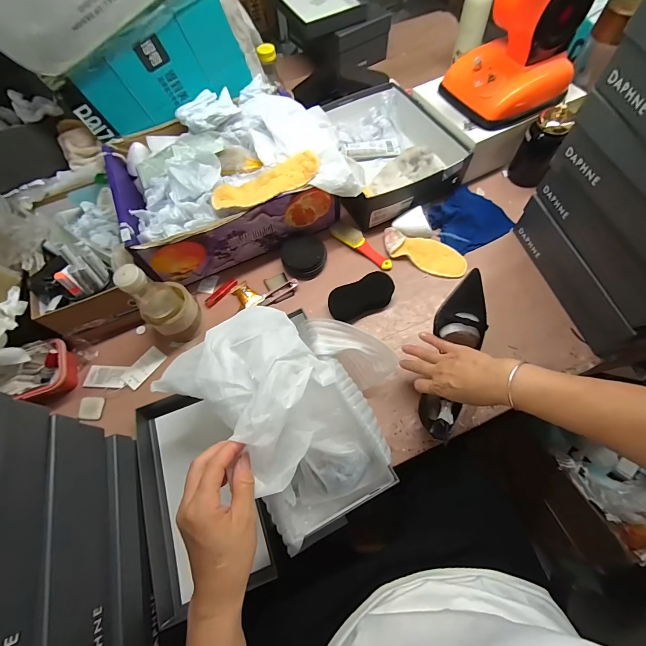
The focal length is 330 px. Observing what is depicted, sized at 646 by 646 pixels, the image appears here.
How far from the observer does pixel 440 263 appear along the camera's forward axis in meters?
0.67

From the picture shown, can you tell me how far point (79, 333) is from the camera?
633 mm

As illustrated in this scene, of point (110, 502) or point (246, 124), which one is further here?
point (246, 124)

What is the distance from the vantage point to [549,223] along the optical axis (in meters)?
0.60

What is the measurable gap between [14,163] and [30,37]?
0.23 metres

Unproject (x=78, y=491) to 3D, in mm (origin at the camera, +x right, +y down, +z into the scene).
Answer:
(-297, 205, 399)

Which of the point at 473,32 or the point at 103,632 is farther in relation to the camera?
the point at 473,32

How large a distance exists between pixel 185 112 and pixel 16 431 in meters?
0.62

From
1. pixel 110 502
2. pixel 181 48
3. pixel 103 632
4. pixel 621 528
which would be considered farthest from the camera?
pixel 621 528

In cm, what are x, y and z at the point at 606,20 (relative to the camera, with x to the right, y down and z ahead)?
(53.6, -57.2, 61.9)

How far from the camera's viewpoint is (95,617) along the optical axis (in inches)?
14.35

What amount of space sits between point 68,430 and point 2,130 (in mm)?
601

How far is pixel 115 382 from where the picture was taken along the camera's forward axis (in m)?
0.61

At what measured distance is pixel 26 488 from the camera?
334 millimetres

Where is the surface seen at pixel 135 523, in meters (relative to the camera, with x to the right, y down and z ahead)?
(-0.262, 0.280, 0.457)

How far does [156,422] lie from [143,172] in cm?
49.5

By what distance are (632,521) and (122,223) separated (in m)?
1.20

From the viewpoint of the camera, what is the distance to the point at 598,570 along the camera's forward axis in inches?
38.65

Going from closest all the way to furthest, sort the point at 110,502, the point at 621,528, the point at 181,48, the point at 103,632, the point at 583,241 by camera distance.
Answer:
1. the point at 103,632
2. the point at 110,502
3. the point at 583,241
4. the point at 181,48
5. the point at 621,528

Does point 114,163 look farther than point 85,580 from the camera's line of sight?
Yes

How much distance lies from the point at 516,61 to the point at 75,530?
1.03m

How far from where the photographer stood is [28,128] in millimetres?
645

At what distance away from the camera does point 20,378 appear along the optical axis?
0.58 meters
